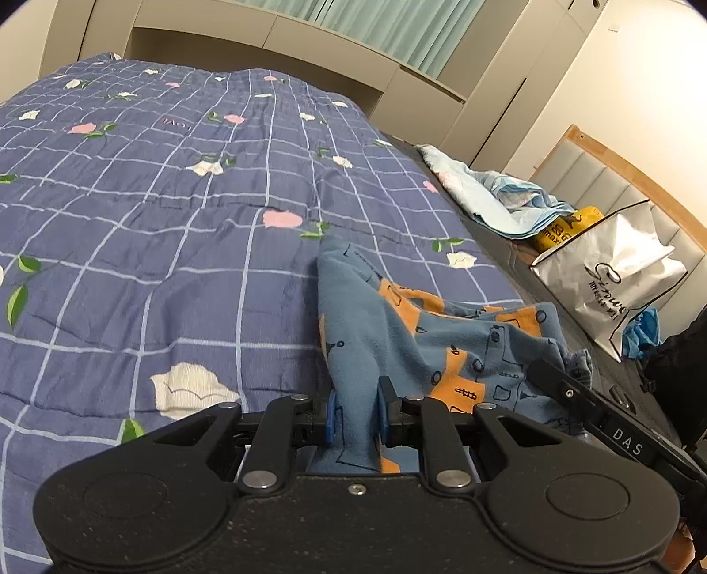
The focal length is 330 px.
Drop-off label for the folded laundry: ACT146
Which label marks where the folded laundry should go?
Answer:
The folded laundry should go to the spot labelled ACT146.
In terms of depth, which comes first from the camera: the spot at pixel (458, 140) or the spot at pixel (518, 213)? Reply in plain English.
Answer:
It's the spot at pixel (518, 213).
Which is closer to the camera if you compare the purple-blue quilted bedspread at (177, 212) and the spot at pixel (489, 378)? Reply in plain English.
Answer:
The spot at pixel (489, 378) is closer to the camera.
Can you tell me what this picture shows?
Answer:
A black gripper is at a blue and orange piece of fabric with vehicle drawings, on a bed with a purple-blue floral spread, with bags and other cloths off to the right.
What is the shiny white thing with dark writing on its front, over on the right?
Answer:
A shopping bag
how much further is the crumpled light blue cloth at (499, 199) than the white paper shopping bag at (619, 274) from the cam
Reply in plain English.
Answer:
by 47.4 cm
